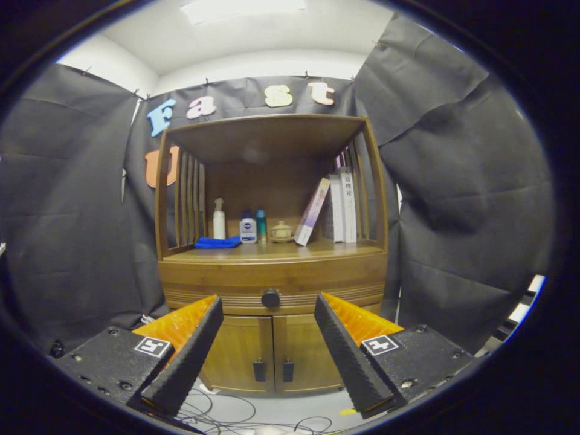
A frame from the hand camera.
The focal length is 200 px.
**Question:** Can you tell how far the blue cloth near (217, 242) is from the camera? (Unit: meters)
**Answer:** Looks like 0.598 m.

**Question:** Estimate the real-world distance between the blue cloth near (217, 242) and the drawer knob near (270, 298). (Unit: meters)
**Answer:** About 0.330 m, straight-line.

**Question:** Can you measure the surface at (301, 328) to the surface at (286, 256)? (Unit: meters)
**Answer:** Roughly 0.207 m.

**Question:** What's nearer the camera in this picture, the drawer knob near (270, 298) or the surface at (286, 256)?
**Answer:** The drawer knob near (270, 298) is in front.

